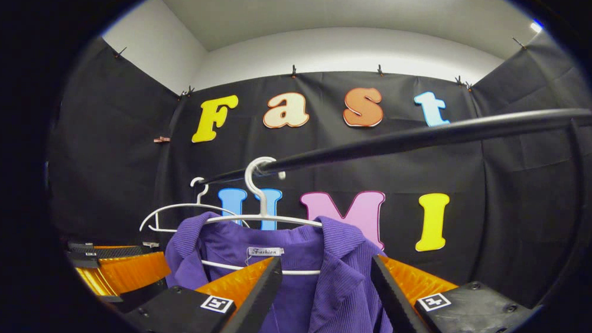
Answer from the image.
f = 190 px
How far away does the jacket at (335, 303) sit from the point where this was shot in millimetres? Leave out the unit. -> 193
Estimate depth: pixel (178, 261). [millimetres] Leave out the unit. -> 201
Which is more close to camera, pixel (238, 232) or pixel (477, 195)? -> pixel (238, 232)
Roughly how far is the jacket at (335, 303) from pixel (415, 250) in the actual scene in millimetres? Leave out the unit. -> 602
